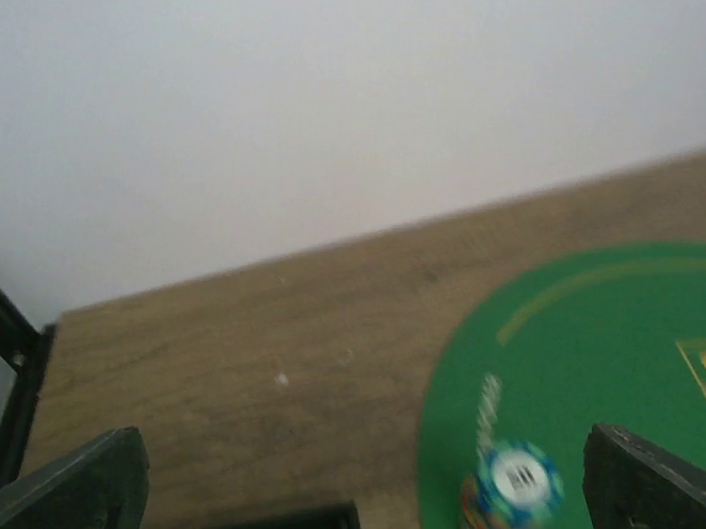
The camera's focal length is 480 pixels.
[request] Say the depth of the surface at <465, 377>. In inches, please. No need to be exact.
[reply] The depth is 15 in.
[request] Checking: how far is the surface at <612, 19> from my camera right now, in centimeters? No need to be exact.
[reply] It's 46 cm away.
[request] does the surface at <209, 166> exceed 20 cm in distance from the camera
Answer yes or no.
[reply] yes
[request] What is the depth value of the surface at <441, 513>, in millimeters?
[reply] The surface at <441, 513> sits about 305 mm away.
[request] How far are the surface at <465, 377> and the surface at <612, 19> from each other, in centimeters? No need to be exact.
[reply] Looks like 37 cm.
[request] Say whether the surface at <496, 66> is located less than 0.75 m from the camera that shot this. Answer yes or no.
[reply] yes
